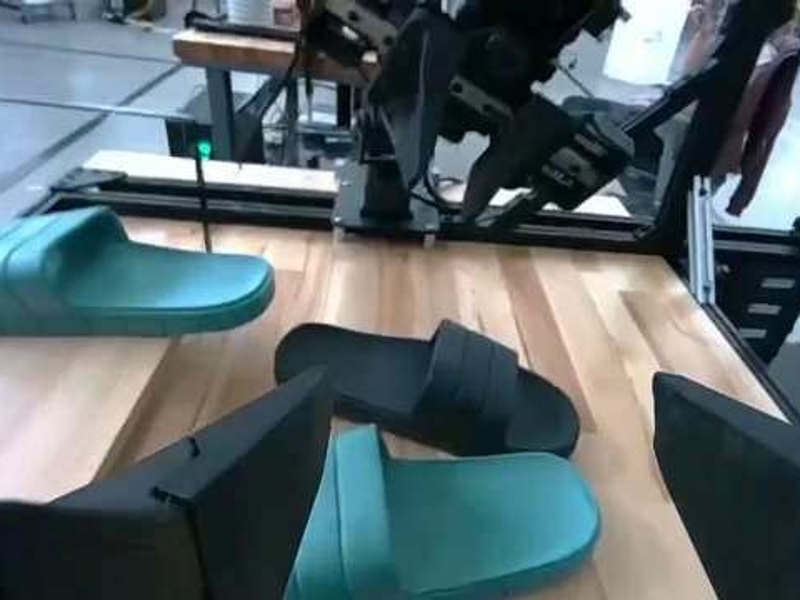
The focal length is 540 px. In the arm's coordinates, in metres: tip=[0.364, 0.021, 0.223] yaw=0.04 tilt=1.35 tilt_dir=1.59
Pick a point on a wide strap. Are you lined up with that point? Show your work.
Wide strap: pixel (465, 405)
Spot straight below the gripper: below the picture
Error right in the picture ≈ 0.019 m
Error up in the picture ≈ 0.198 m
Picture right, in the arm's axes = (cos(yaw), sin(yaw)) = (cos(0.04), sin(0.04)) = (0.999, 0.040)
Picture up, in the arm's axes = (-sin(yaw), cos(yaw)) = (-0.040, 0.999)
Move = error right * picture right + error up * picture up = 0.019 * (0.999, 0.040) + 0.198 * (-0.040, 0.999) = (0.011, 0.199) m
New position = tip + move = (0.364, 0.021) + (0.011, 0.199) = (0.375, 0.220) m
Length of the move = sqrt(0.011^2 + 0.199^2) = 0.199 m
Lined up (within 0.02 m)? 0.199 >= 0.02, so no
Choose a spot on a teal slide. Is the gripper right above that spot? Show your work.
Teal slide: pixel (50, 275)
Spot straight below the gripper: below the picture
Error right in the picture ≈ -0.268 m
Error up in the picture ≈ 0.230 m
Picture right, in the arm's axes = (cos(yaw), sin(yaw)) = (cos(0.04), sin(0.04)) = (0.999, 0.040)
Picture up, in the arm's axes = (-sin(yaw), cos(yaw)) = (-0.040, 0.999)
Move = error right * picture right + error up * picture up = -0.268 * (0.999, 0.040) + 0.230 * (-0.040, 0.999) = (-0.277, 0.219) m
New position = tip + move = (0.364, 0.021) + (-0.277, 0.219) = (0.087, 0.240) m
Length of the move = sqrt((-0.277)^2 + 0.219^2) = 0.353 m
Lined up (within 0.02 m)? 0.353 >= 0.02, so no
